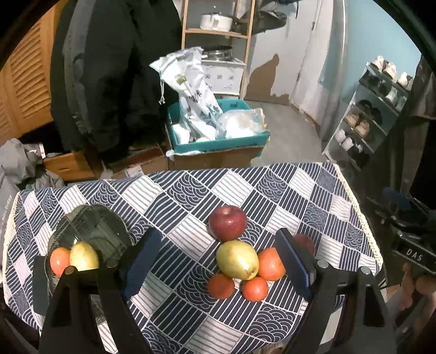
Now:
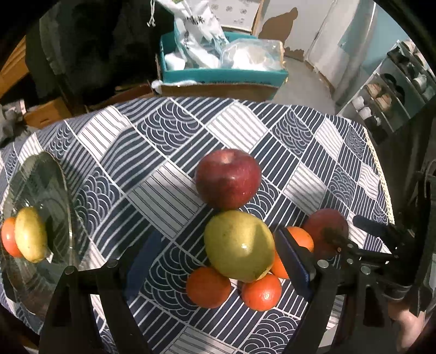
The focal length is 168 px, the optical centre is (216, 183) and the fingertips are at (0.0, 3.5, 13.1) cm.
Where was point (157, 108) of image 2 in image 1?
[178, 179]
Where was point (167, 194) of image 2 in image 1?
[191, 234]
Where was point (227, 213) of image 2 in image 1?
[228, 241]
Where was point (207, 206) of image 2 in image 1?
[216, 240]
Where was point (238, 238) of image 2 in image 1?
[235, 253]
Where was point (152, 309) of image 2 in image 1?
[185, 304]
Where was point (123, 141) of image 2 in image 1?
[159, 201]
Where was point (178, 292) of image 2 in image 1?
[201, 293]
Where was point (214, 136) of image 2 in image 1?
[217, 196]
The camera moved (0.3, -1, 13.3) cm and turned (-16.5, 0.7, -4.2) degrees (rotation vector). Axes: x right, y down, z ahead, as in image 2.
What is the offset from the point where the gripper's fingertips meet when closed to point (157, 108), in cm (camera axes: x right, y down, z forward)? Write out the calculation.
Match in image 1: (178, 179)
Lens distortion: too large to triangulate
Estimated depth ≈ 22.0 cm
Right of the camera ≈ -8.9 cm
Down from the camera ≈ -11.1 cm
Offset = (right, down, depth) - fingertips = (-8.9, -11.1, 22.0) - (0.0, 3.5, 13.1) = (-8.9, -14.6, 8.9) cm
Would closing now pinch that exact spot? no
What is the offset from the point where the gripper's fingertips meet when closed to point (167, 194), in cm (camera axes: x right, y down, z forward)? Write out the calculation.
Match in image 1: (191, 234)
Lens distortion: small
Corrected for the turn = (191, 234) rotated by (16.5, -0.7, 4.2) degrees = (188, 182)
Disparity in x = 188 - 167 = 21 px
Pixels from centre = 188 - 216 = -28 px
Depth = (focal length × move right - pixels from centre × move ahead) / disparity = (168 × 0.3 - (-28) × 13.3) / 21 = (50.4 - (-372.4)) / 21 = 422.8 / 21 = 20.1 cm
Right of the camera ≈ -6.1 cm
Down from the camera ≈ 1.4 cm
Offset = (right, down, depth) - fingertips = (-6.1, 1.4, 20.1) - (0.0, 3.5, 13.1) = (-6.1, -2.1, 7.0) cm
Would closing now pinch that exact spot? no
